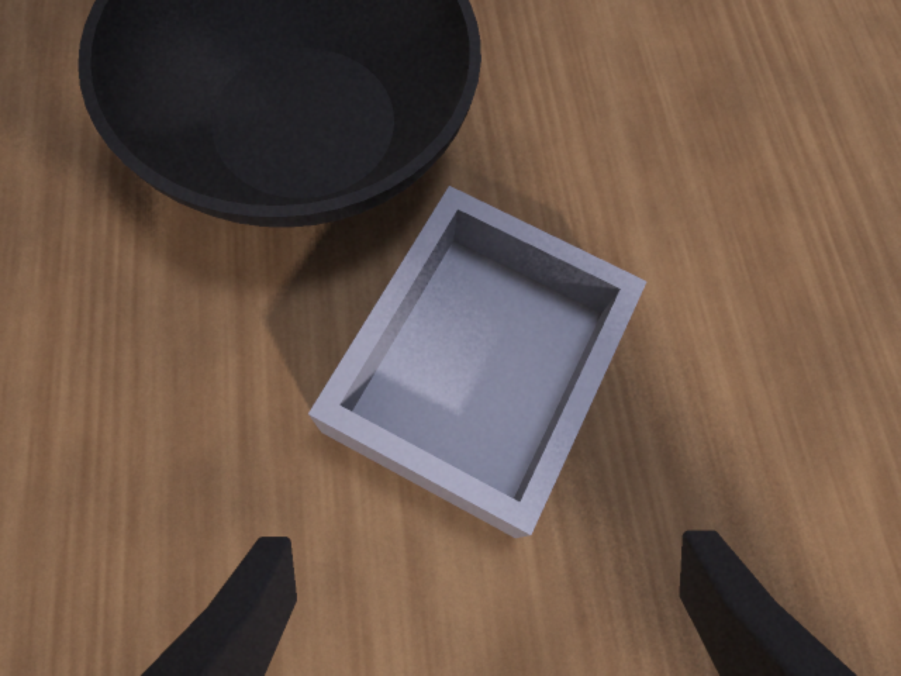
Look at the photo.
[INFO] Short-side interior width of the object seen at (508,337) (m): 0.074
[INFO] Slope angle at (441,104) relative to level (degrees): 54
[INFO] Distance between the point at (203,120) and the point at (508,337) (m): 0.177
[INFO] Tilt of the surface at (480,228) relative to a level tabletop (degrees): 89
